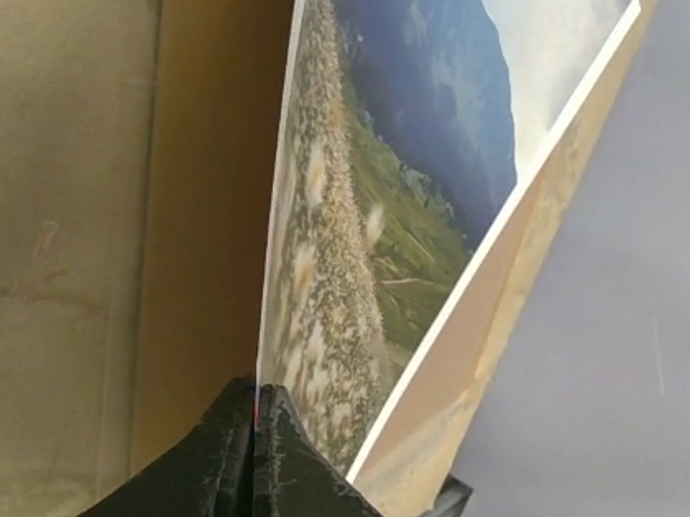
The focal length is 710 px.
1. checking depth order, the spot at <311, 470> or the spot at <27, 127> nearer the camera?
spot at <311, 470>
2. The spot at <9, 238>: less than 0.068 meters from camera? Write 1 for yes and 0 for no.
0
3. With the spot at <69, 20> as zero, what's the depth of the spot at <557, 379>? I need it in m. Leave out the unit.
0.461
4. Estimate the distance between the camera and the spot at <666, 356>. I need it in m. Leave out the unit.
0.568
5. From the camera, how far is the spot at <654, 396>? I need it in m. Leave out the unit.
0.573
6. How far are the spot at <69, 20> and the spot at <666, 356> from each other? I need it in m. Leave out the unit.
0.536
